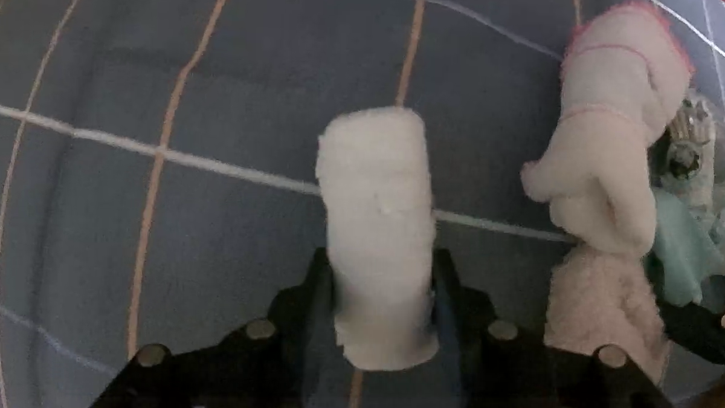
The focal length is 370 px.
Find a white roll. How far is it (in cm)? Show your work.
Position in the image: (374, 167)
Opposite edges: (328, 246), (434, 233)
Span in pixels = sqrt((434 - 328)**2 + (246 - 233)**2) = 107 px
Physical span ~ 3.2 cm
Depth = focal length * physical span / span in pixels = 370 * 3.2 / 107 = 11.1 cm
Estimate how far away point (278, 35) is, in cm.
14.4
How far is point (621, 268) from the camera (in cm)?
11.8
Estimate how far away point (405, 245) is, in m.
0.102
